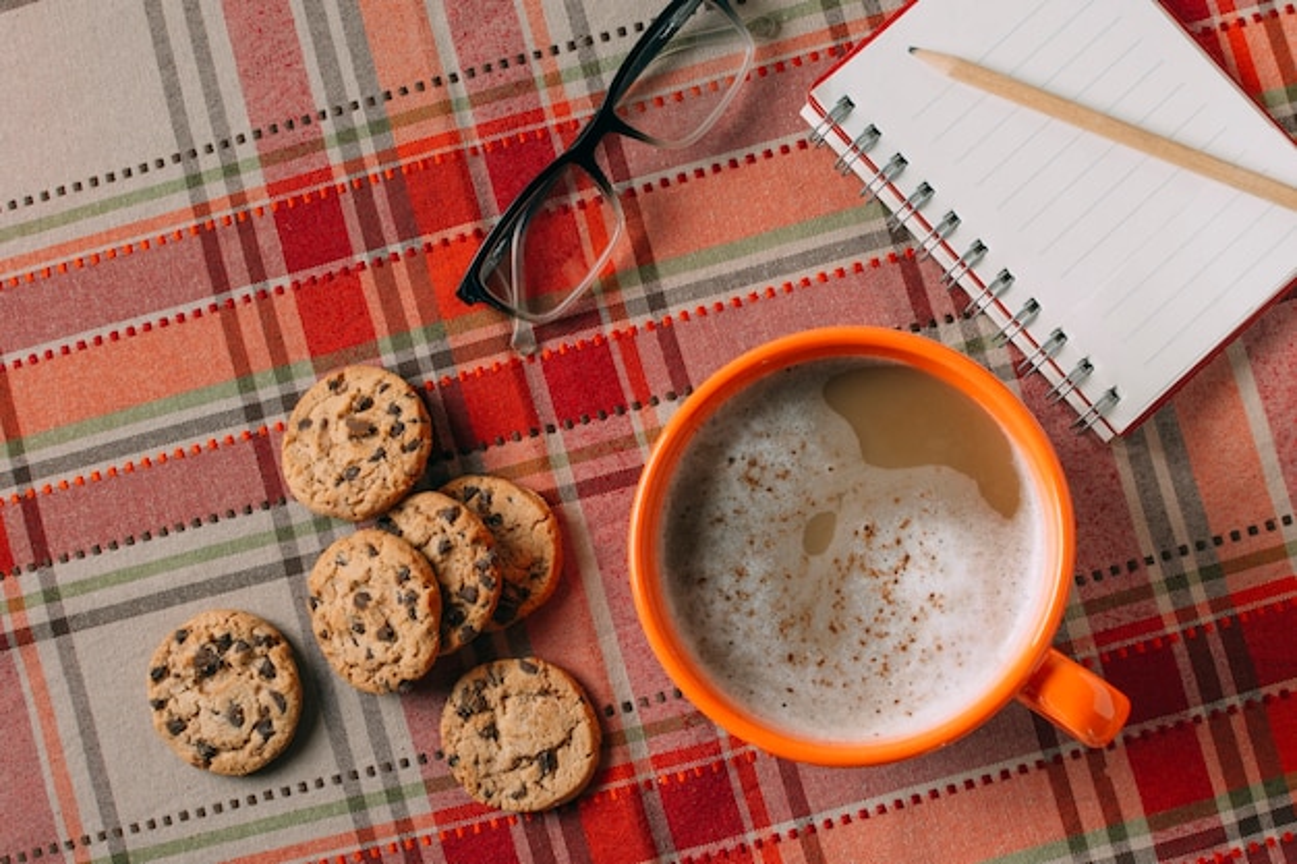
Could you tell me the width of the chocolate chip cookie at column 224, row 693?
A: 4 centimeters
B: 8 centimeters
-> A: 4 centimeters
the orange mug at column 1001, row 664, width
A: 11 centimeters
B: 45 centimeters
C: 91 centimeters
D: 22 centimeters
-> A: 11 centimeters
